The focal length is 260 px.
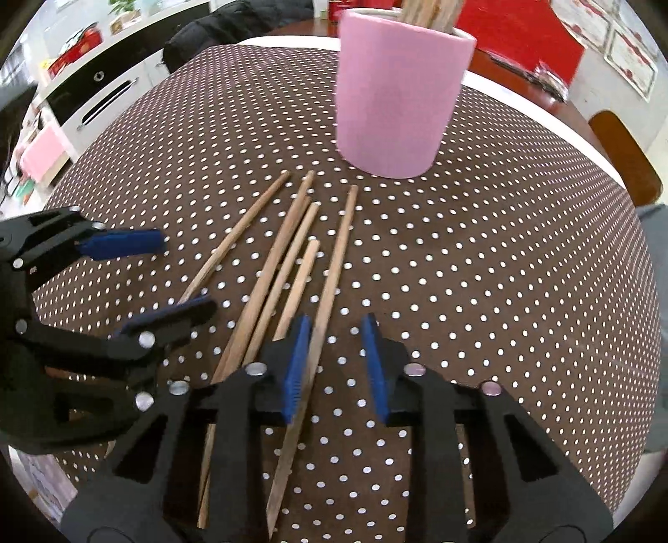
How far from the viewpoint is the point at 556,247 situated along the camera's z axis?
0.15 m

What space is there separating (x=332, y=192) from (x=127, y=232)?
0.14 metres

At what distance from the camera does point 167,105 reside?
23.5 centimetres

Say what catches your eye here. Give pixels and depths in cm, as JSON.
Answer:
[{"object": "pink holder", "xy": [401, 92], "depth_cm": 11.5}, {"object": "dotted tablecloth", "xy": [480, 272], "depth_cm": 14.1}]

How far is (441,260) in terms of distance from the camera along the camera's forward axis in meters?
0.14

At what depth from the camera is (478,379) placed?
11.2 cm

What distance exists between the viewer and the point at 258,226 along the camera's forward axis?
15.3 centimetres

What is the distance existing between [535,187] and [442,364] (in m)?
0.19

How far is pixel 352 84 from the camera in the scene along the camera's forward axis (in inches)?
5.00

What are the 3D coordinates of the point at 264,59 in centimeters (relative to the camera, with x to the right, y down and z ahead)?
(-10.7, -29.9, 29.4)

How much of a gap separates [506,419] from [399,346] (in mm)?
50

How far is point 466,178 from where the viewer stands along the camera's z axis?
17.9cm

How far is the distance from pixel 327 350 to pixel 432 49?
0.16 m

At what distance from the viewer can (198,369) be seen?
0.11 meters

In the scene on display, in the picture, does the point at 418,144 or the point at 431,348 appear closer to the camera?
the point at 431,348

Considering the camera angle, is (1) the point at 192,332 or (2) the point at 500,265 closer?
(1) the point at 192,332

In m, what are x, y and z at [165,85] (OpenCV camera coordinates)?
(-0.265, -0.269, 0.270)

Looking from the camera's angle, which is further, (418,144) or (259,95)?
(259,95)
